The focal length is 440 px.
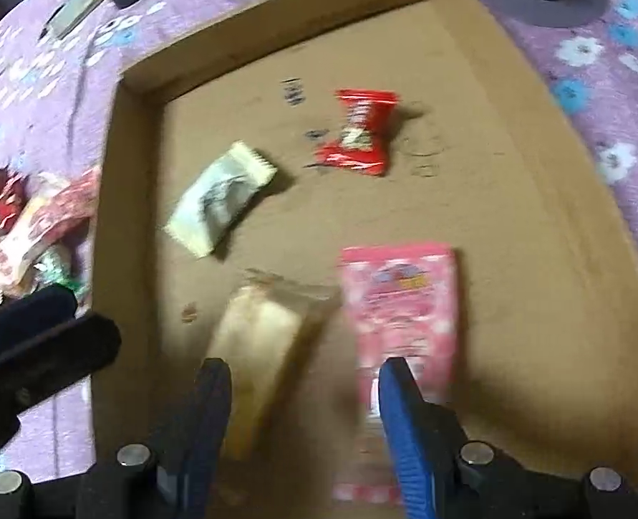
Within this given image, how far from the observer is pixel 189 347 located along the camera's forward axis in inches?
7.75

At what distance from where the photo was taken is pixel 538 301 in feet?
0.503

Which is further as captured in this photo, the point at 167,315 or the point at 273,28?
the point at 273,28

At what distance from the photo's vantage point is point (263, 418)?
0.542 ft

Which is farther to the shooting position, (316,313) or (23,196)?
(23,196)

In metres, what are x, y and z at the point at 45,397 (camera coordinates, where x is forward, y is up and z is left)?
(0.109, -0.042, 0.082)

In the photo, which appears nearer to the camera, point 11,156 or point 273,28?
point 273,28

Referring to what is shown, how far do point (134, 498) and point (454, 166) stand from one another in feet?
0.567

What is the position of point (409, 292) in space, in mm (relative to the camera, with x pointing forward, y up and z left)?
(156, -12, -33)

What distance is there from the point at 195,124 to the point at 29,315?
15.5 cm

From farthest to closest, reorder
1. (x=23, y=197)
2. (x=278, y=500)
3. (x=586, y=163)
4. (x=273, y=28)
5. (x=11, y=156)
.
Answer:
(x=11, y=156), (x=23, y=197), (x=273, y=28), (x=278, y=500), (x=586, y=163)

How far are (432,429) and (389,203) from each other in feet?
0.387

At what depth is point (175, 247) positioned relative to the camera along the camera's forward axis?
0.221 meters

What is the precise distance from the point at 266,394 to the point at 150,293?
9.1cm

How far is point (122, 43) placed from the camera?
12.89 inches

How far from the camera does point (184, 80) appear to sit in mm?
260

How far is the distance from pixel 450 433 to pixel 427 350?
5.8 centimetres

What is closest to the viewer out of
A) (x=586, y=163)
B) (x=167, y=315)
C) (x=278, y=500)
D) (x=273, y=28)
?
(x=586, y=163)

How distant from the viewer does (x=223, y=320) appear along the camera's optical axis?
183mm

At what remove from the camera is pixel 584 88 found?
17.8cm

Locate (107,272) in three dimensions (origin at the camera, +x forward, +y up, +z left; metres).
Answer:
(0.198, -0.007, 0.103)

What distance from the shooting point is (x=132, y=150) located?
24.2 cm

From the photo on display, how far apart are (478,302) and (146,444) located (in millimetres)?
128
